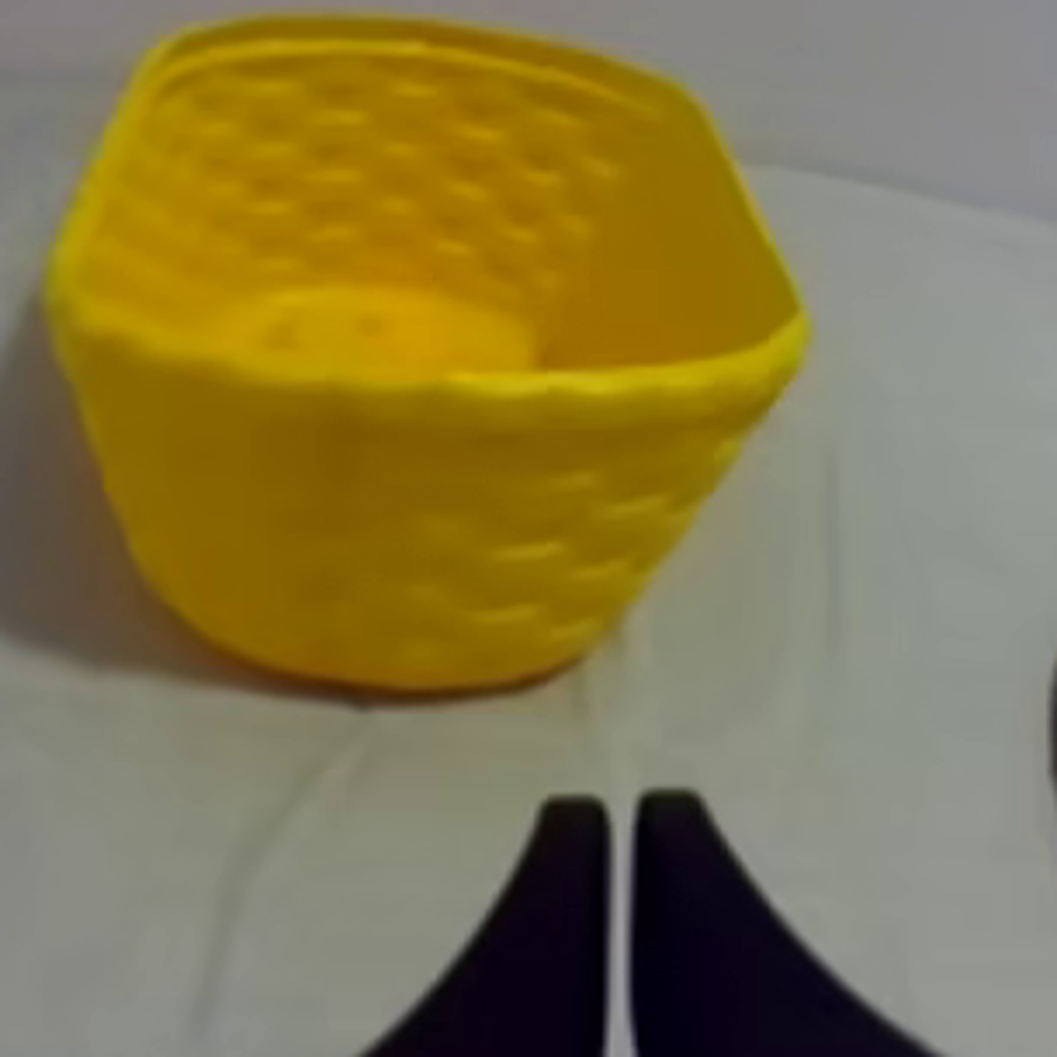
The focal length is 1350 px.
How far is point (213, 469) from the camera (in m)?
0.31
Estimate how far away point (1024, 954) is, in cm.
35.0
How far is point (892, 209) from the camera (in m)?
0.69
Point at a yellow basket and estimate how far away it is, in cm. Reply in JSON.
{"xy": [427, 317], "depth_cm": 50.4}
